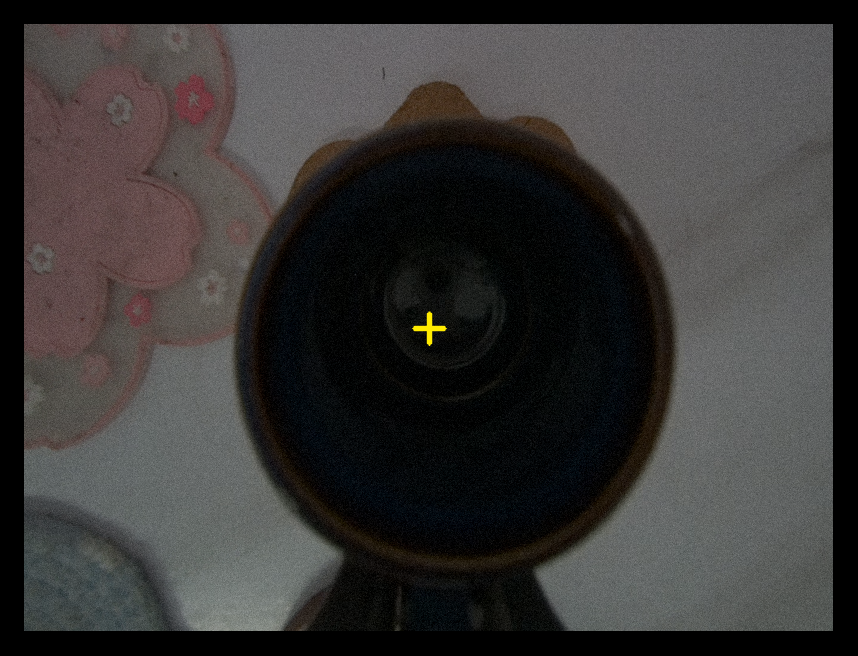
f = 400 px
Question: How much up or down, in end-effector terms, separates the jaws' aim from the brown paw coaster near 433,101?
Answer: Up by 2.9 inches.

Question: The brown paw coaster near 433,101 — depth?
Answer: 5.5 inches.

